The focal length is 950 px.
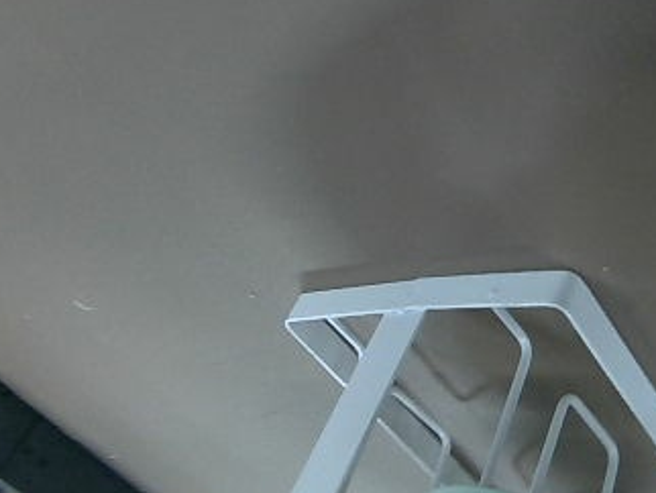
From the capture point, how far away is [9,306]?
541 millimetres

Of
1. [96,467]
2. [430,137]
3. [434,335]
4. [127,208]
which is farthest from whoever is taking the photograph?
[96,467]

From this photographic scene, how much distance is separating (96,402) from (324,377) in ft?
0.727

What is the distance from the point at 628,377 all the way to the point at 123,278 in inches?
9.43

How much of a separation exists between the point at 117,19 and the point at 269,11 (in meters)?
0.061

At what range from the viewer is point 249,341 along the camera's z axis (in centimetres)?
44.0

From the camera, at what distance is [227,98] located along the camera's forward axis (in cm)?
31.0

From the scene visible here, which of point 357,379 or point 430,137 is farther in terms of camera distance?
point 357,379

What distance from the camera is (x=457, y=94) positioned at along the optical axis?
0.849ft

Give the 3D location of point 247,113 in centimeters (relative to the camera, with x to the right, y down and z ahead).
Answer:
(-2.5, -4.3, 31.0)

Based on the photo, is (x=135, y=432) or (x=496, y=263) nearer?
(x=496, y=263)

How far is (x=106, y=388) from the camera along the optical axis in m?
0.575

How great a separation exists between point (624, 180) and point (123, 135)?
18.7 centimetres

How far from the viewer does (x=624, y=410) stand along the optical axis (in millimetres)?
339

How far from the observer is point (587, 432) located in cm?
36.4

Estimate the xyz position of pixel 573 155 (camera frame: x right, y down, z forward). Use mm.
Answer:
(68, -25, 255)

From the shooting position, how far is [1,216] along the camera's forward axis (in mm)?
456

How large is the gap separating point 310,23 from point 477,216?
80 mm

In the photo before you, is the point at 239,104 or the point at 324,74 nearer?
the point at 324,74

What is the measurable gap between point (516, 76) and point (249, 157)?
0.377ft

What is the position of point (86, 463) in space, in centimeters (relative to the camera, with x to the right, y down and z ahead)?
(-16.7, 15.2, 69.7)

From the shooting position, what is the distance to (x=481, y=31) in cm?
23.7

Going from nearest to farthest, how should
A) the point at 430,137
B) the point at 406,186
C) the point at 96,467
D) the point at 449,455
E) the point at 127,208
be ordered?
the point at 430,137 < the point at 406,186 < the point at 127,208 < the point at 449,455 < the point at 96,467
